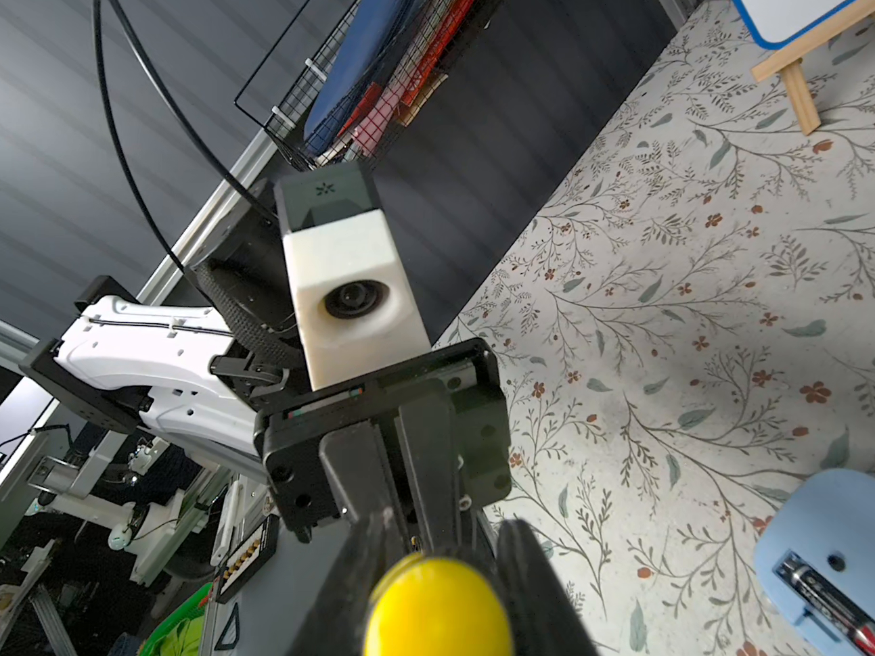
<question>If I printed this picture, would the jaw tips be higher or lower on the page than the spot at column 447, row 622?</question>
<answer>Higher</answer>
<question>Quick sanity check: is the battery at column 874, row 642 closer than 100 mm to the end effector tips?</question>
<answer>No</answer>
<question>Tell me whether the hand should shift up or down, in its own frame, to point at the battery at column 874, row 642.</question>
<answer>Down</answer>
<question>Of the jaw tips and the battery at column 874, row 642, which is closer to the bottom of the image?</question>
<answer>The battery at column 874, row 642</answer>
